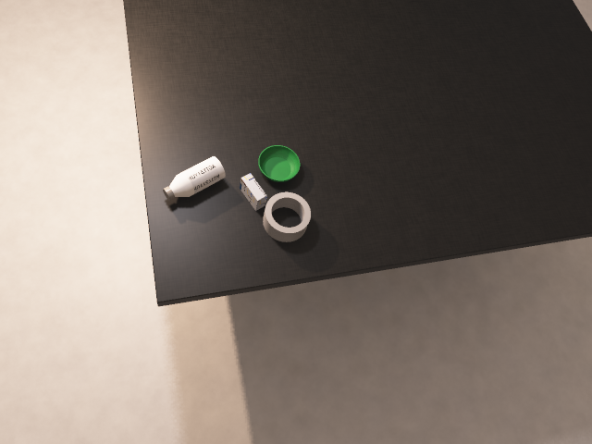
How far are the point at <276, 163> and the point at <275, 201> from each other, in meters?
roughly 0.140 metres
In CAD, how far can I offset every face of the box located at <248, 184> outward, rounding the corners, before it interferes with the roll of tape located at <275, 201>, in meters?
roughly 0.009 metres
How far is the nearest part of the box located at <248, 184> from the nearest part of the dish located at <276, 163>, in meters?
roughly 0.034 metres
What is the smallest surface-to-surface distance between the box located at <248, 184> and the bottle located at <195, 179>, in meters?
roughly 0.038 metres
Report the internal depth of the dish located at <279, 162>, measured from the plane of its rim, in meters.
roughly 0.026 metres
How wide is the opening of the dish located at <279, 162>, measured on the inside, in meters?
roughly 0.097 metres
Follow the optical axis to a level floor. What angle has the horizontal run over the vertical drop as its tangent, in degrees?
roughly 28°
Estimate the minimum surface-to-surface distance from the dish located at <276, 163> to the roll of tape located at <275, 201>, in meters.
roughly 0.042 metres
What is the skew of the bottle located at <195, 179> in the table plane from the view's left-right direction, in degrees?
roughly 37°
